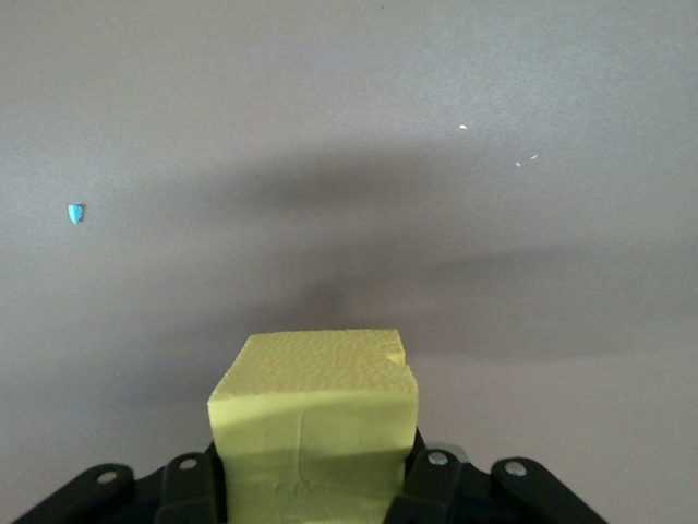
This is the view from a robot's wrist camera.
- Euclidean distance the surface at x=488, y=174 to the yellow block located at x=316, y=420: 170 mm
- farther from lens, the yellow block located at x=316, y=420 or the surface at x=543, y=424: the surface at x=543, y=424
- the surface at x=488, y=174 camera range: 230 mm
- the surface at x=104, y=168 range from camera: 261 mm
- distance from the surface at x=543, y=424 to the surface at x=543, y=484: 187 mm
- the surface at x=422, y=203 z distance from camera: 239 mm
- the surface at x=444, y=52 depth estimate: 216 mm
